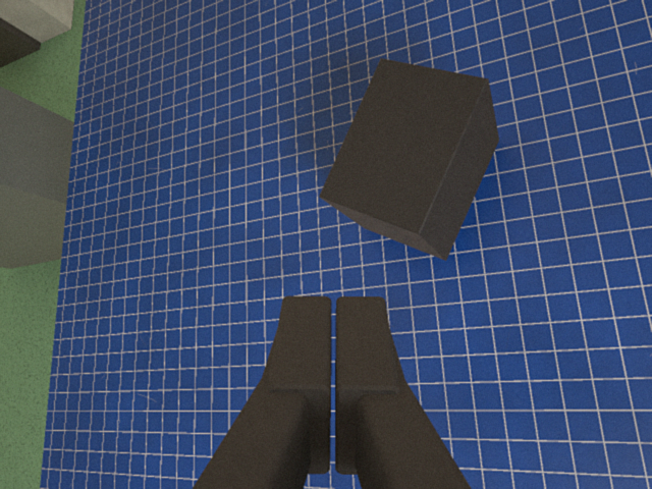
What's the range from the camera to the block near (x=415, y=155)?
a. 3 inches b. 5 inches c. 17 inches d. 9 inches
d. 9 inches
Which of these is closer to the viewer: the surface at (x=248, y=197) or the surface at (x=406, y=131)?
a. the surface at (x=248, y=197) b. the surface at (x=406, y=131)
b. the surface at (x=406, y=131)
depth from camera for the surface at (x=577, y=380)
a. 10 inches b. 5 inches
a. 10 inches
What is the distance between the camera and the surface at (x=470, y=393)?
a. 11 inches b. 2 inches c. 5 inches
a. 11 inches
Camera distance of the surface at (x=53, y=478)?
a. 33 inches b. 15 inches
b. 15 inches
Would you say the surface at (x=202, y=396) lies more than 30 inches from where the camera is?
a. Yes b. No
b. No
